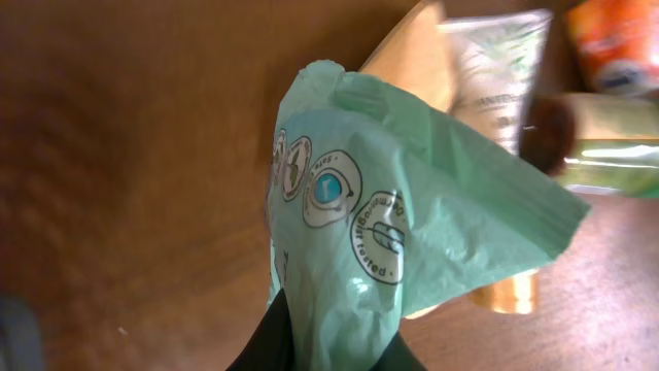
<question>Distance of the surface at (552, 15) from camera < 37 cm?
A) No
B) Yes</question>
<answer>B</answer>
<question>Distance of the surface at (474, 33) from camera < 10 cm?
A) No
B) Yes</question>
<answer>A</answer>
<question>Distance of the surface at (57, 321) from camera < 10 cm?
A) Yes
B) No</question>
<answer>B</answer>
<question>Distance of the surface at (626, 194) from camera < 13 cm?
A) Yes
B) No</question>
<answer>B</answer>
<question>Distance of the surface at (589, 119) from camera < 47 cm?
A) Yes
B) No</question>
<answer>A</answer>
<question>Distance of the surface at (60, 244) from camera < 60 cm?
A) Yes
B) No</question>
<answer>A</answer>
